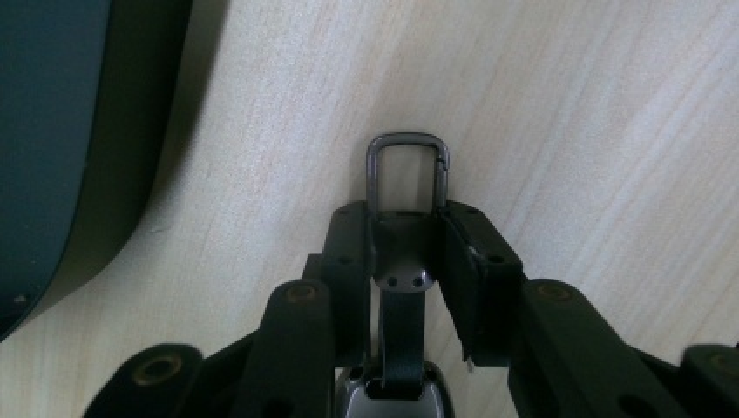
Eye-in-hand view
From the camera, how far is the point at 210,108 (millimetres)? Roughly is fine.
97 mm
Let me know whether the point at 591,208 is farther from the camera than 70 mm.
yes
Does the point at 199,53 lie beyond 200 mm of the camera?
no
